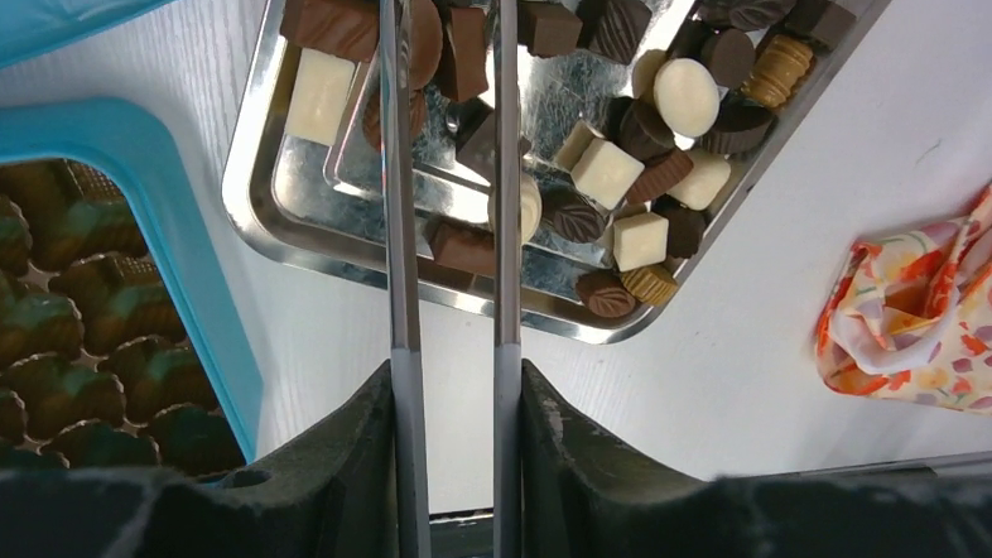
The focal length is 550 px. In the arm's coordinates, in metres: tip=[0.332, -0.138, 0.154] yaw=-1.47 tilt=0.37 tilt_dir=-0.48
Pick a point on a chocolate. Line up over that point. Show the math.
Chocolate: pixel (603, 293)
Spot straight below the gripper: (399, 182)
Error right in the image ≈ 0.112 m
Error up in the image ≈ -0.073 m
Image right, in the arm's axes = (cos(yaw), sin(yaw)) = (cos(-1.47), sin(-1.47)) = (0.101, -0.995)
Image up, in the arm's axes = (-sin(yaw), cos(yaw)) = (0.995, 0.101)
Move = error right × image right + error up × image up = 0.112 × (0.101, -0.995) + (-0.073) × (0.995, 0.101) = (-0.061, -0.119) m
Goal = tip + move = (0.332, -0.138) + (-0.061, -0.119) = (0.271, -0.257) m
Distance to move = √((-0.061)² + (-0.119)²) = 0.134 m
Lined up before moving (within 0.02 m)? 0.134 ≥ 0.02, so no
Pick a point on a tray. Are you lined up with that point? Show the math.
Tray: pixel (302, 188)
Spot straight below the gripper: (399, 182)
Error right in the image ≈ -0.045 m
Error up in the image ≈ 0.001 m
Image right, in the arm's axes = (cos(yaw), sin(yaw)) = (cos(-1.47), sin(-1.47)) = (0.101, -0.995)
Image up, in the arm's axes = (-sin(yaw), cos(yaw)) = (0.995, 0.101)
Move = error right × image right + error up × image up = -0.045 × (0.101, -0.995) + 0.001 × (0.995, 0.101) = (-0.004, 0.045) m
Goal = tip + move = (0.332, -0.138) + (-0.004, 0.045) = (0.328, -0.093) m
Distance to move = √((-0.004)² + 0.045²) = 0.045 m
Lined up (within 0.02 m)? 0.045 ≥ 0.02, so no
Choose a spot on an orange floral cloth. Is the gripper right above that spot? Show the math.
Orange floral cloth: pixel (892, 290)
Spot straight below the gripper: (399, 182)
Error right in the image ≈ 0.333 m
Error up in the image ≈ -0.102 m
Image right, in the arm's axes = (cos(yaw), sin(yaw)) = (cos(-1.47), sin(-1.47)) = (0.101, -0.995)
Image up, in the arm's axes = (-sin(yaw), cos(yaw)) = (0.995, 0.101)
Move = error right × image right + error up × image up = 0.333 × (0.101, -0.995) + (-0.102) × (0.995, 0.101) = (-0.068, -0.342) m
Goal = tip + move = (0.332, -0.138) + (-0.068, -0.342) = (0.264, -0.480) m
Distance to move = √((-0.068)² + (-0.342)²) = 0.349 m
Lined up (within 0.02 m)? 0.349 ≥ 0.02, so no
